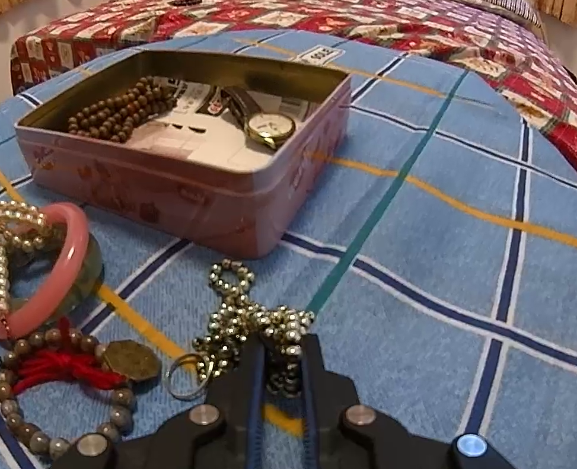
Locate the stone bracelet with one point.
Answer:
(64, 395)

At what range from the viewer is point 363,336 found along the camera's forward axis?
136 mm

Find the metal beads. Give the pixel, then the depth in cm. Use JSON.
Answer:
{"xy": [248, 318], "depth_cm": 12.4}

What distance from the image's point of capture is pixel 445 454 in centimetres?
6.1

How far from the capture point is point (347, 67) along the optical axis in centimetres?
34.7

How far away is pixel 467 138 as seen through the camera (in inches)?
9.90

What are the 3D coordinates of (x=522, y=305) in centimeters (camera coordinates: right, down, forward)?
(10.9, 3.1, 14.1)

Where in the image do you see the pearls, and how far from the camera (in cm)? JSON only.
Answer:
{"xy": [1, 265], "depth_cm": 13.1}

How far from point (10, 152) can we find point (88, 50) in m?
0.587

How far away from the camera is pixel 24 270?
156mm

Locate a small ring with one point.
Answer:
[186,377]

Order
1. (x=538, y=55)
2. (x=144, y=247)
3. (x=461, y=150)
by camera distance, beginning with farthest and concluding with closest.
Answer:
(x=538, y=55)
(x=461, y=150)
(x=144, y=247)

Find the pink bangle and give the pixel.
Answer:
[53, 276]

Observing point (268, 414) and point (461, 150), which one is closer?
point (268, 414)

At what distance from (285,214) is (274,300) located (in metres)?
0.045

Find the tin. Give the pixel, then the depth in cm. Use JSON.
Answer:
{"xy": [195, 199], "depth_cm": 15.5}

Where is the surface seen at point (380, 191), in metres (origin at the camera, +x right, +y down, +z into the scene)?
(0.053, -0.025, 0.203)

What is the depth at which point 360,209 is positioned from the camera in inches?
7.57

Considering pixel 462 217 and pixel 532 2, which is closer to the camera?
pixel 462 217

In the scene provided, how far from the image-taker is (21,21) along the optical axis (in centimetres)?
129.6

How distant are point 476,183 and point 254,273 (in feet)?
0.505

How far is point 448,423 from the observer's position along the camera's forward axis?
10.5 centimetres

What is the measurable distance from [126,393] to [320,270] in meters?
0.097
